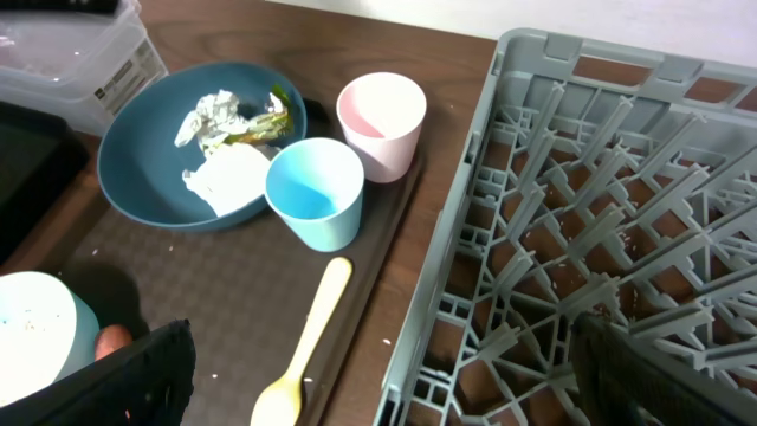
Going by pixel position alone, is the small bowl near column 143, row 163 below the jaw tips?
No.
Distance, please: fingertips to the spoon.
About 236mm.
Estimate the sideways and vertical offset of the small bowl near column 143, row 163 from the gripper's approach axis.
Left by 241mm / down by 48mm.
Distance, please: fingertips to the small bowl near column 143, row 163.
About 392mm.
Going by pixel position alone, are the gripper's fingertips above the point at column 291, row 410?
Yes.
